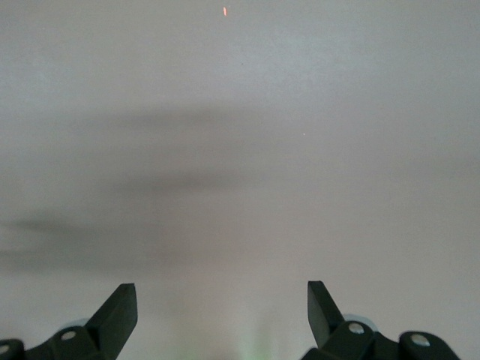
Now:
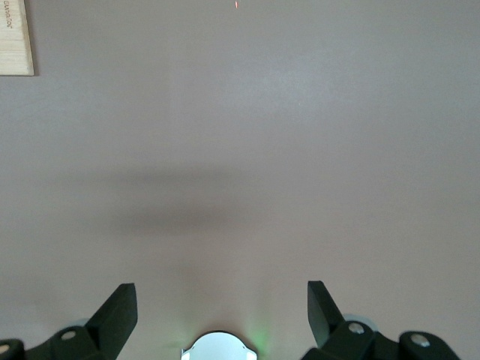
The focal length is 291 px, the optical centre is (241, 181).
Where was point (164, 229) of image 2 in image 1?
[149, 275]
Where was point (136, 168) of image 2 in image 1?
[111, 211]
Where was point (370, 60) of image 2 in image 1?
[391, 80]
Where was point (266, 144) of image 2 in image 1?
[263, 182]
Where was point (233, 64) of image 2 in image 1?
[222, 88]
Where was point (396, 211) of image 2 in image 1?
[412, 250]
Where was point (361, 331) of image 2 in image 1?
on the gripper
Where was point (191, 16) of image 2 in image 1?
[166, 28]
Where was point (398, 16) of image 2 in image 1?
[429, 25]
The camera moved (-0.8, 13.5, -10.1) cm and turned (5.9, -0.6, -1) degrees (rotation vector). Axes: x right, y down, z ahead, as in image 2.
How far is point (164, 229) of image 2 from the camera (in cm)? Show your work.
Match in image 1: (149, 275)
Lens distortion: small
With the camera's turn undone = (149, 275) rotated by (-5.9, 0.6, 1) degrees = (147, 307)
Parallax in y = 307 - 229 = 78 px
Pixels from centre = 307 - 181 = 126 px
Depth = (focal length × move down - pixels from centre × move ahead) / parallax = (291 × 13.5 - 126 × (-10.1)) / 78 = (3928.5 - (-1272.6)) / 78 = 5201.1 / 78 = 66.7 cm
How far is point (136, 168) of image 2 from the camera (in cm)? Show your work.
Match in image 1: (111, 211)
Lens distortion: small
With the camera's turn undone = (111, 211) rotated by (-5.9, 0.6, 1) degrees = (112, 239)
Parallax in y = 239 - 168 = 71 px
Pixels from centre = 239 - 181 = 58 px
Depth = (focal length × move down - pixels from centre × move ahead) / parallax = (291 × 13.5 - 58 × (-10.1)) / 71 = (3928.5 - (-585.8)) / 71 = 4514.3 / 71 = 63.6 cm
